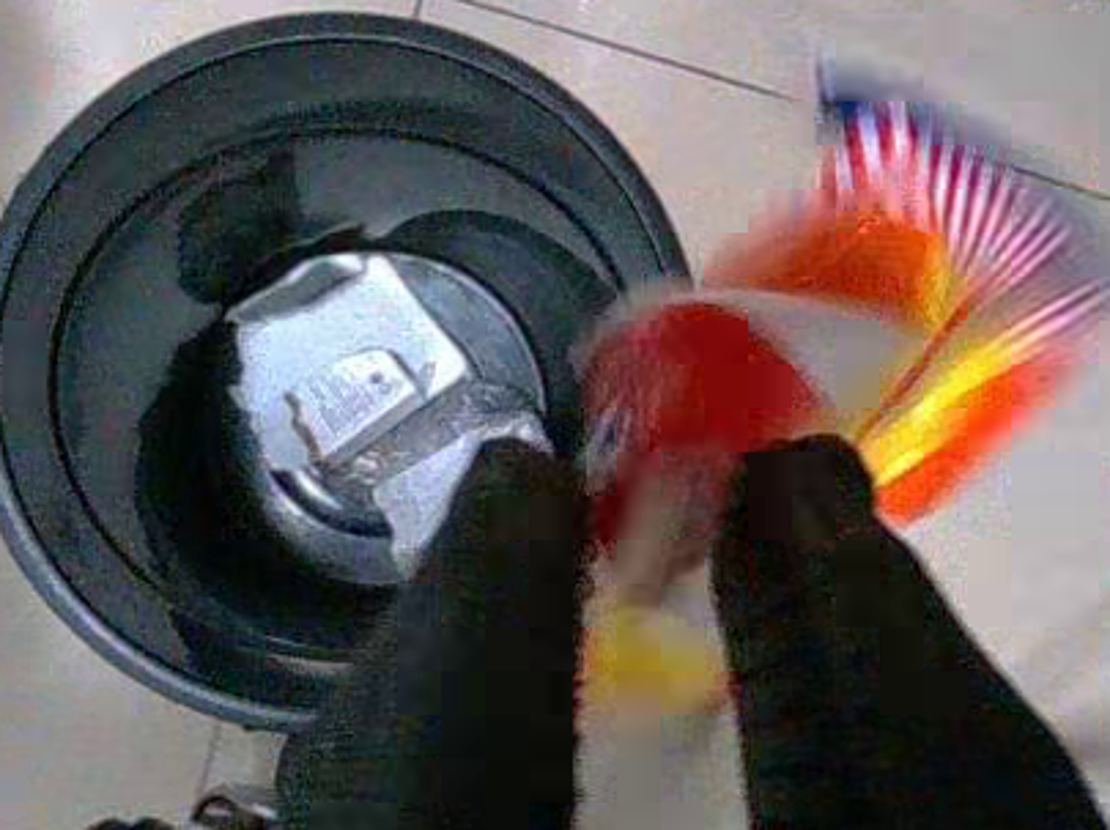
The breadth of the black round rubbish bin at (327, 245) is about 240 millimeters.
